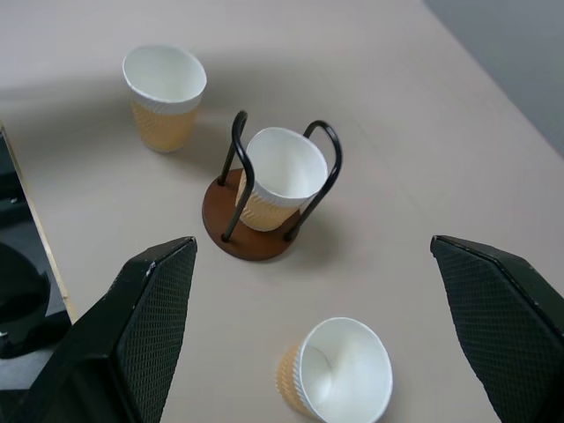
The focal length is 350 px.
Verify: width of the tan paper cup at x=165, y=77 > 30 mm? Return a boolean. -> true
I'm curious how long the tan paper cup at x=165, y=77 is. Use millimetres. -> Approximately 98 mm.
